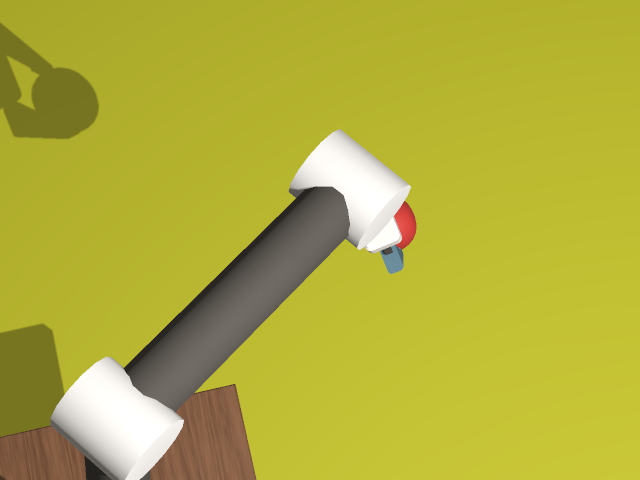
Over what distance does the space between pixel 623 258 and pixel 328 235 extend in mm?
1662

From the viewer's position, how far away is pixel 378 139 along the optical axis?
126.62 inches

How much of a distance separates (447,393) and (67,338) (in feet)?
2.224

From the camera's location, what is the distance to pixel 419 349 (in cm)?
310.6

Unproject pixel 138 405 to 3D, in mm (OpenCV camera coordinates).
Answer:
(-151, 138, 1462)

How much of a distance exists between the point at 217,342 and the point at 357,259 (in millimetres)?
1649

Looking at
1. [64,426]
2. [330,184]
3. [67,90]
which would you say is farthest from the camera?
[67,90]

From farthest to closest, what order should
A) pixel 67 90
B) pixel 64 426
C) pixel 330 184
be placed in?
pixel 67 90 → pixel 330 184 → pixel 64 426

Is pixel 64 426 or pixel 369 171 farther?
pixel 369 171

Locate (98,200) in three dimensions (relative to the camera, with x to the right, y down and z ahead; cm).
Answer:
(-40.1, -7.2, 318.5)

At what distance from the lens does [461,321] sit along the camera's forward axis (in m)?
3.120

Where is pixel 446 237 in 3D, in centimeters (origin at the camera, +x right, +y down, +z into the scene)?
(22.8, -0.4, 316.3)

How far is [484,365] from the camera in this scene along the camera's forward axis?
3.097m

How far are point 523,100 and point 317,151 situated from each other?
5.547 feet

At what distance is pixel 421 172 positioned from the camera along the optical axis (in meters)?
3.198

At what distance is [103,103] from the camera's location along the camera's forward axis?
3.238 metres

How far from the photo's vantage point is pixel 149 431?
1.451 metres

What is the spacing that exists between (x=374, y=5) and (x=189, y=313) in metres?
1.853

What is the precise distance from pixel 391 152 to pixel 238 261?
5.504ft

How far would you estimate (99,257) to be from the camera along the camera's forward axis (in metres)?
3.155

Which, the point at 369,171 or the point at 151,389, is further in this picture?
the point at 369,171

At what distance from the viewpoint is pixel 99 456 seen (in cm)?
146.2
